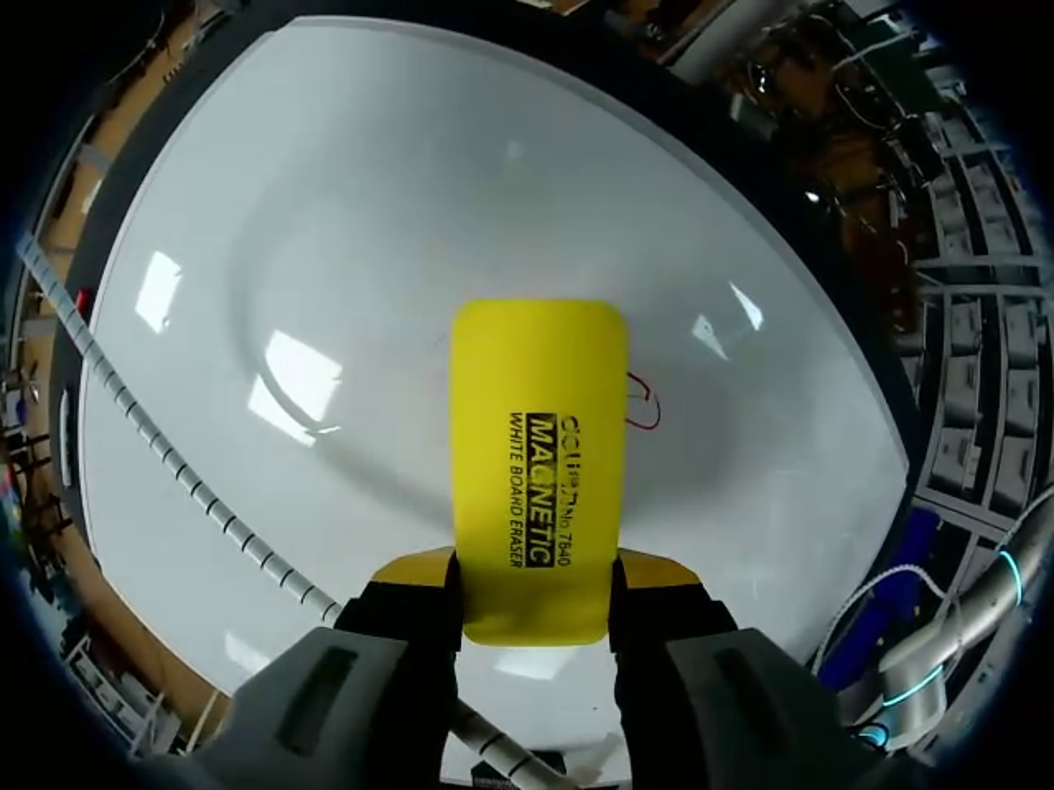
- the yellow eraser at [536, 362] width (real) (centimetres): 4
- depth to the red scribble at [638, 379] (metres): 0.17
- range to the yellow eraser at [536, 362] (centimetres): 9
